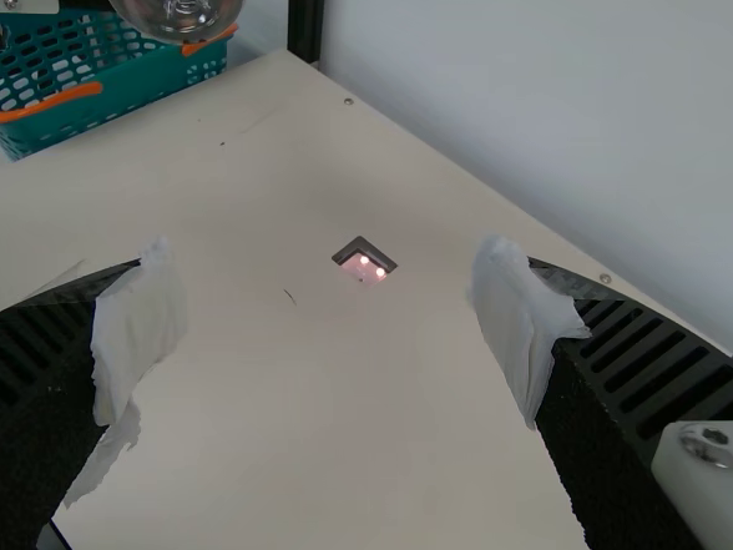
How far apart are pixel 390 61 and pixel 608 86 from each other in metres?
0.317

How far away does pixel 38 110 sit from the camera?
22.36 inches

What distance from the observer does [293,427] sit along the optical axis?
1.498ft

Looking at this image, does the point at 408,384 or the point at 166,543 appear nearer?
the point at 166,543

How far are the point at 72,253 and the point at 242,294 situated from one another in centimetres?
19.5

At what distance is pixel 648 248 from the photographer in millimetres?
616

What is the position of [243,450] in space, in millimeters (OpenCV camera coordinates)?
(-111, 159, 439)

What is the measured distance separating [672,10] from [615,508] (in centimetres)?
55.5

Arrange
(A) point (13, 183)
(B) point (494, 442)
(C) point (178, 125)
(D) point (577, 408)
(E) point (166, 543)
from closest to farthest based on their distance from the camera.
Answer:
1. (D) point (577, 408)
2. (E) point (166, 543)
3. (B) point (494, 442)
4. (A) point (13, 183)
5. (C) point (178, 125)

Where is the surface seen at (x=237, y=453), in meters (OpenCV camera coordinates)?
(-0.116, 0.160, 0.437)

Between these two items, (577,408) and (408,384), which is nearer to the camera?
(577,408)

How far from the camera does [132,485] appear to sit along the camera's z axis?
1.347ft

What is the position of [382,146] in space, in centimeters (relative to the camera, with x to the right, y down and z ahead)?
(2.2, -18.2, 69.2)

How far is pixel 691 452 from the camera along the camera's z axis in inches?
2.45

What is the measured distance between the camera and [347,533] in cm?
41.3

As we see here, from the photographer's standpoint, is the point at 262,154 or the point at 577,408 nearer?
the point at 577,408

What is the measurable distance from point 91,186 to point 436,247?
1.406ft

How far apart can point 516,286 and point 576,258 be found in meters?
0.570

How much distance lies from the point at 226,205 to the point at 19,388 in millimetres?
545

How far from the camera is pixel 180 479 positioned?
0.419 meters

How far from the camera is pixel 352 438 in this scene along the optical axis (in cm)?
45.8

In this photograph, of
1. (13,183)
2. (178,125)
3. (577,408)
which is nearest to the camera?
(577,408)

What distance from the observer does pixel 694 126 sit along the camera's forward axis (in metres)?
0.511
